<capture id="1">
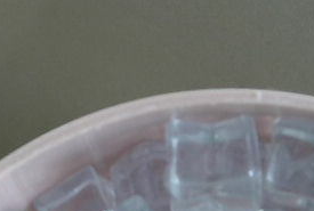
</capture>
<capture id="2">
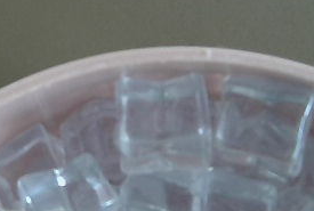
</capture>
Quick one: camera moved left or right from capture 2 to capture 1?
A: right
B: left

B

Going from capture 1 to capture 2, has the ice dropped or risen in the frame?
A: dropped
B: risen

B

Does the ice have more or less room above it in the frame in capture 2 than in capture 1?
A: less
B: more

A

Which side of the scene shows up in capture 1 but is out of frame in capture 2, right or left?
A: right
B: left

B

